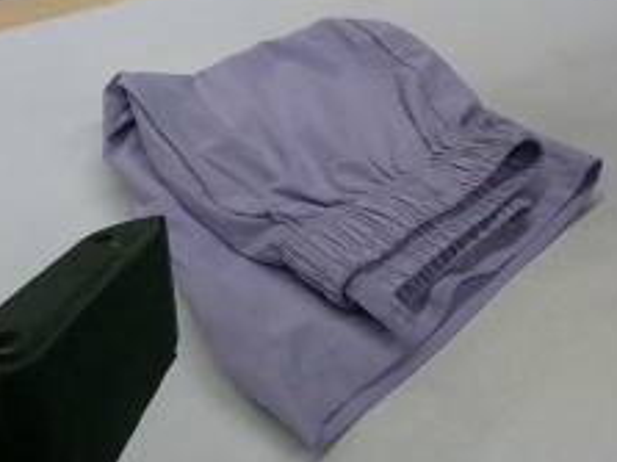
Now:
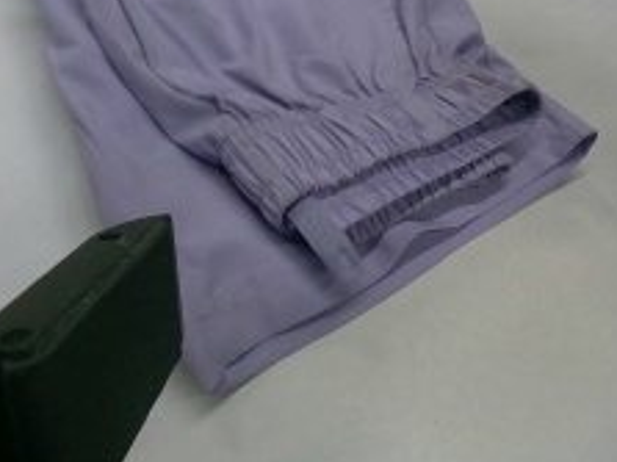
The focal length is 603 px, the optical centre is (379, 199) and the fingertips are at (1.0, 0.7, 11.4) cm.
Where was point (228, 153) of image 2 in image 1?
[288, 254]
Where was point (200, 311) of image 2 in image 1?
[291, 383]
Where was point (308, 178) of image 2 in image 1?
[355, 258]
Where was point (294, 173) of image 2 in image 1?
[343, 257]
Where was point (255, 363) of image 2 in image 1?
[346, 418]
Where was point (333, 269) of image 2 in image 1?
[392, 327]
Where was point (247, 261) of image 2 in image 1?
[321, 336]
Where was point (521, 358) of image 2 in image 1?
[577, 371]
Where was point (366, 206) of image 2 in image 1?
[408, 269]
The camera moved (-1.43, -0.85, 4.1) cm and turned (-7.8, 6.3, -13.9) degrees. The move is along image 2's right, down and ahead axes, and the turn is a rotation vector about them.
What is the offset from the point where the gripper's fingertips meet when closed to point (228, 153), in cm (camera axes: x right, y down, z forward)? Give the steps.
Same point in image 1: (288, 254)
Lens distortion: small, but the shift is too small to rely on once the turn is undone
Estimated depth ~ 20.9 cm
Right of the camera = (x - centre x) * depth / focal length = (228 - 379) * 20.9 / 603 = -5.2 cm
Down from the camera = (y - centre y) * depth / focal length = (153 - 199) * 20.9 / 603 = -1.6 cm
From the fingertips = (right, down, depth) - fingertips = (-5.2, -1.6, 20.9) - (1.0, 0.7, 11.4) = (-6.2, -2.3, 9.5) cm
Between the fingers? no
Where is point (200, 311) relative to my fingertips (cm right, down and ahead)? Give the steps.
Same point in image 1: (291, 383)
Lens distortion: small
Without the rotation = (291, 383) rotated by (7.8, -6.3, 13.9) degrees = (194, 266)
Disparity in y = 266 - 311 = -45 px
Pixels from centre = 266 - 199 = 67 px
Depth = (focal length * move down - pixels from centre * move ahead) / disparity = (603 * (-0.85) - 67 * 4.1) / (-45) = (-512.55 - 274.7) / (-45) = -787.25 / (-45) = 17.5 cm
Right of the camera = (x - centre x) * depth / focal length = (200 - 379) * 17.5 / 603 = -5.2 cm
Down from the camera = (y - centre y) * depth / focal length = (311 - 199) * 17.5 / 603 = 3.3 cm
From the fingertips = (right, down, depth) - fingertips = (-5.2, 3.3, 17.5) - (1.0, 0.7, 11.4) = (-6.2, 2.6, 6.1) cm
Between the fingers? no
